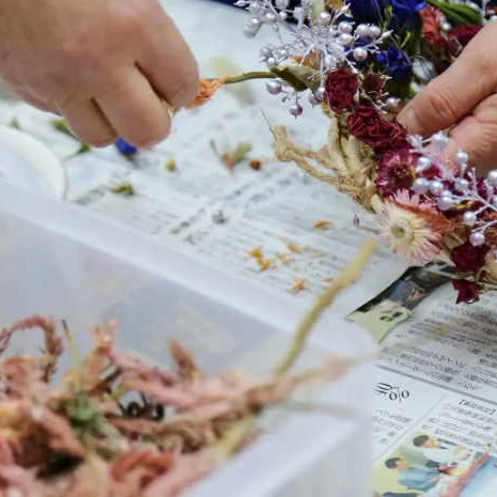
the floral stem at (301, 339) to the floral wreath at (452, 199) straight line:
17 centimetres.
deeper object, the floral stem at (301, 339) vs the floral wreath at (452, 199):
The floral wreath.
